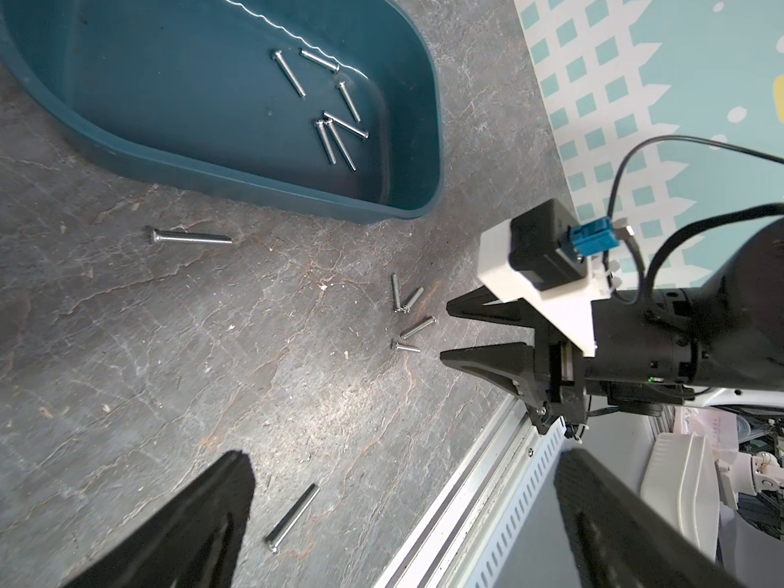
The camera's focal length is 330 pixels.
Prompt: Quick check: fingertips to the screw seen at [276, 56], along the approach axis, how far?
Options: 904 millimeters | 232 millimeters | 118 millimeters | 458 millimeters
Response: 232 millimeters

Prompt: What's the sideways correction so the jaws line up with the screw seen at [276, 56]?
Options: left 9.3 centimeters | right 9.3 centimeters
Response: left 9.3 centimeters

